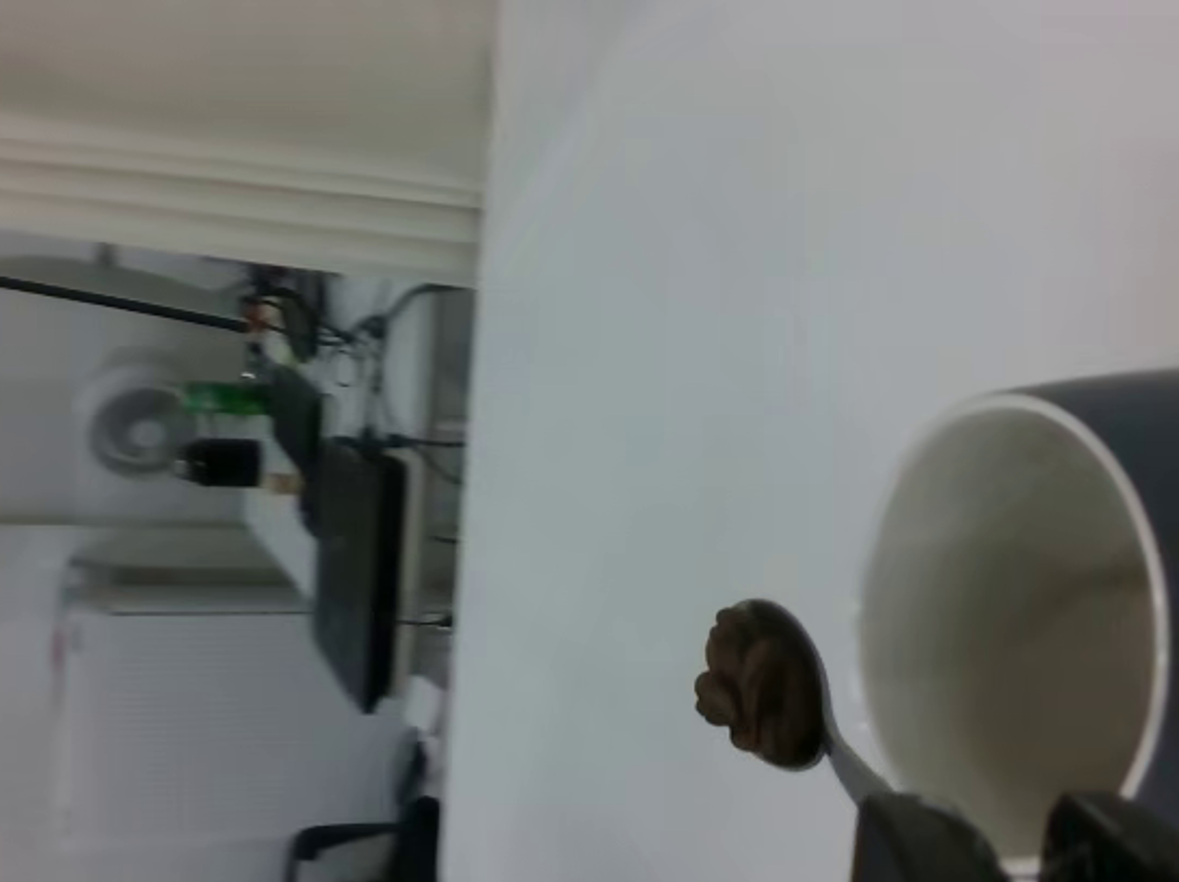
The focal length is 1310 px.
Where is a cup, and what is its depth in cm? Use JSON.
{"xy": [1022, 567], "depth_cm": 23.7}
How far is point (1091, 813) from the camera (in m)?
0.117
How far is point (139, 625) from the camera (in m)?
2.834
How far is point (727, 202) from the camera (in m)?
0.500
